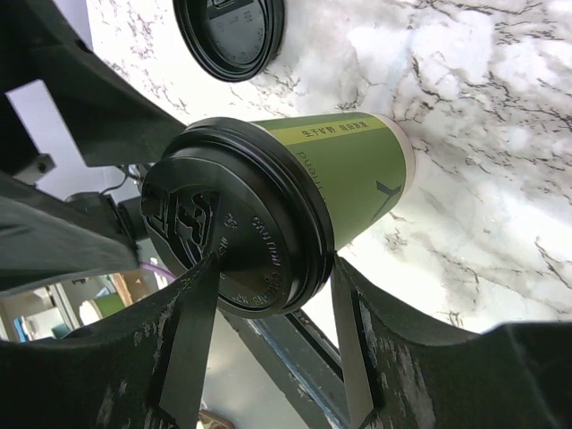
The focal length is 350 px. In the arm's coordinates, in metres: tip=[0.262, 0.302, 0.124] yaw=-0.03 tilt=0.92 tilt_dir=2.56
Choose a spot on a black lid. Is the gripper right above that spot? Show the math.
Black lid: pixel (233, 36)
Where the gripper would land: (274, 262)
Offset right in the image ≈ -0.150 m
Offset up in the image ≈ 0.093 m
Image right, in the arm's axes = (cos(yaw), sin(yaw)) = (cos(-0.03), sin(-0.03)) = (1.000, -0.030)
Image up, in the arm's axes = (-sin(yaw), cos(yaw)) = (0.030, 1.000)
Move = offset right * image right + offset up * image up = -0.150 * (1.000, -0.030) + 0.093 * (0.030, 1.000) = (-0.147, 0.098) m
Goal = tip + move = (0.262, 0.302) + (-0.147, 0.098) = (0.115, 0.400) m
Distance to move = sqrt((-0.147)^2 + 0.098^2) = 0.177 m
Lined up (within 0.02 m)? 0.177 >= 0.02, so no
